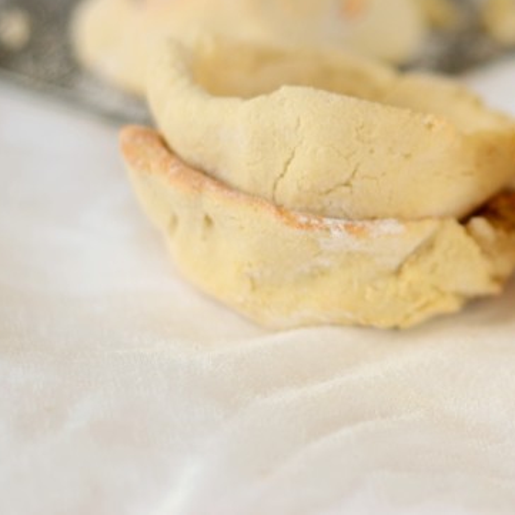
Q: What is the distance between the camera and the bread crust at column 323, row 248? Answer in metres. No need to be exact.
A: 0.34 meters
